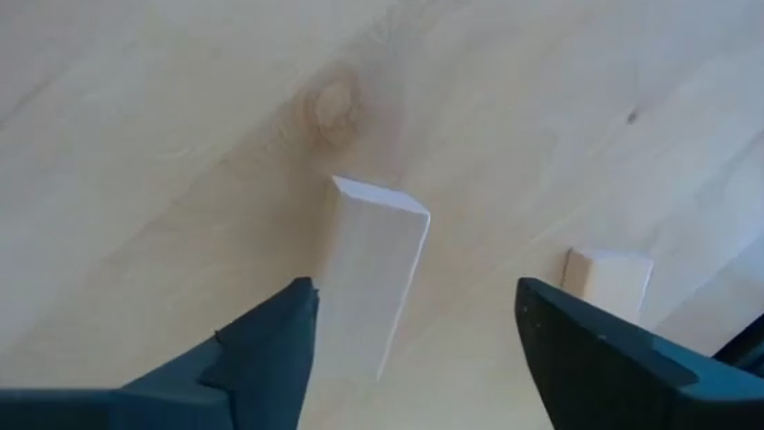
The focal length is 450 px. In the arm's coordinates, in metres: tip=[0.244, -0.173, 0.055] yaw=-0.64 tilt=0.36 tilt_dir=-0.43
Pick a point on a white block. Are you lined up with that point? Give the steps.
White block: at (606, 275)
Spot straight below the gripper: (371, 265)
Gap right in the image: about 0.113 m
Gap up in the image: about -0.026 m
Image right, in the arm's axes = (cos(yaw), sin(yaw)) = (cos(-0.64), sin(-0.64)) = (0.802, -0.597)
Image up, in the arm's axes = (-sin(yaw), cos(yaw)) = (0.597, 0.802)
Move = gap right * image right + gap up * image up = 0.113 * (0.802, -0.597) + (-0.026) * (0.597, 0.802) = (0.075, -0.088) m
Target = tip + move = (0.244, -0.173) + (0.075, -0.088) = (0.319, -0.261) m
Distance to move = sqrt(0.075^2 + (-0.088)^2) = 0.116 m
Lined up (within 0.02 m)? 0.116 >= 0.02, so no
